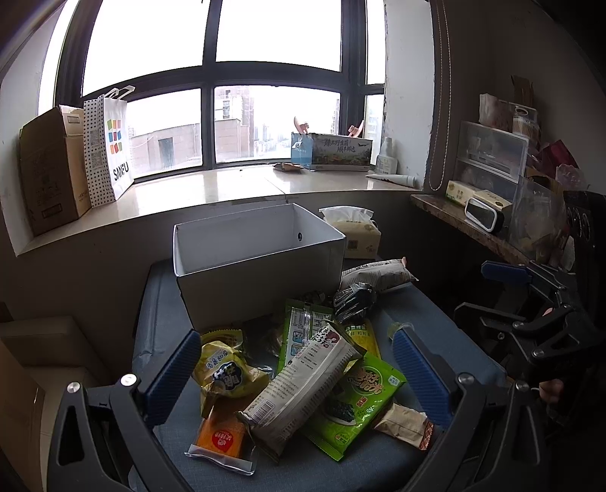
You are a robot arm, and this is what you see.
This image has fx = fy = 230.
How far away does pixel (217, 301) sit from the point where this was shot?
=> 0.341 meters
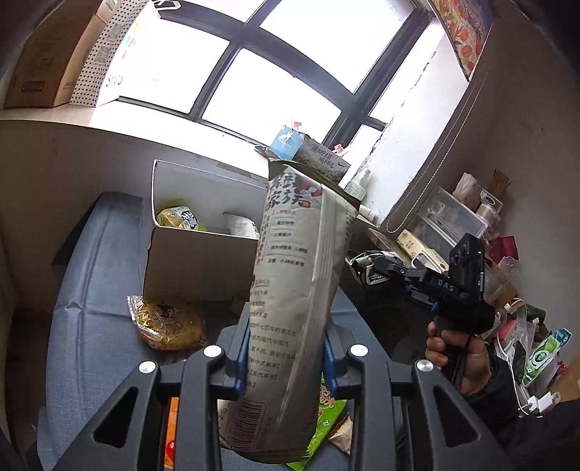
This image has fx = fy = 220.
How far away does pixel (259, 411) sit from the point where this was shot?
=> 0.071 meters
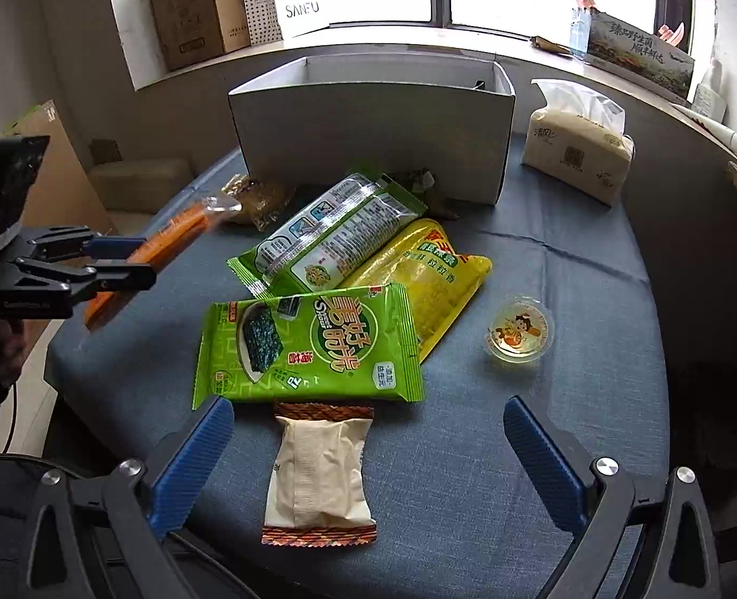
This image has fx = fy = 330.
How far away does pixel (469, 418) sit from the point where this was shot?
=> 0.182 meters
